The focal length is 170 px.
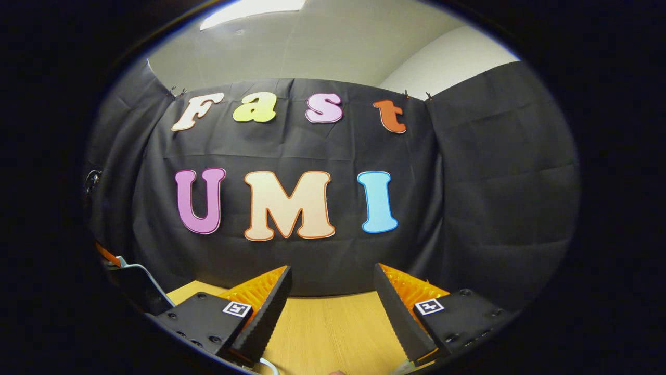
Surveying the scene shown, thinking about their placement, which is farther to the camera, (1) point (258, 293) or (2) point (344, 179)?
(2) point (344, 179)

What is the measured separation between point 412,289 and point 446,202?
38.15 inches

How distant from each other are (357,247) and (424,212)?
0.43 meters

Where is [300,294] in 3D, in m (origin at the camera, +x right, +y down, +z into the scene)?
(-0.139, 0.499, 0.582)

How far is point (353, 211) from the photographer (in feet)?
2.27

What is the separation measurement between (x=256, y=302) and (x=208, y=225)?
629 mm

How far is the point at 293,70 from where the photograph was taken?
1665 millimetres

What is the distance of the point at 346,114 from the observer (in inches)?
31.39

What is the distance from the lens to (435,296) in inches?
3.03

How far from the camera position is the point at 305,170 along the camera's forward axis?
688mm

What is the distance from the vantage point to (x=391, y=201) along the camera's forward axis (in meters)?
0.74

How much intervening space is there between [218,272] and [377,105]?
129.8 cm

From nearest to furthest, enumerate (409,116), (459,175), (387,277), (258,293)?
(258,293), (387,277), (459,175), (409,116)

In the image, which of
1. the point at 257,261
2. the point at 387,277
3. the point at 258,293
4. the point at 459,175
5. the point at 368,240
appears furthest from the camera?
the point at 459,175

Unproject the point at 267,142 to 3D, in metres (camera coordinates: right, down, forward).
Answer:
(-0.287, -0.249, 0.665)

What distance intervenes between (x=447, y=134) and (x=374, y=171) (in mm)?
641

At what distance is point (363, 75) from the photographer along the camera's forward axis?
184.5cm

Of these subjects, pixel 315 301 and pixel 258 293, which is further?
pixel 315 301

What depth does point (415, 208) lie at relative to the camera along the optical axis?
76.0 centimetres

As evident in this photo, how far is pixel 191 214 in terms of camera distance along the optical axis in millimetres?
500

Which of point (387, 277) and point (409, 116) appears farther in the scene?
point (409, 116)

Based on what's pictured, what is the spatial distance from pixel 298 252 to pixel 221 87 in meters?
1.18

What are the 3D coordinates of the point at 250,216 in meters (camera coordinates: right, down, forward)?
(-0.322, 0.109, 0.584)
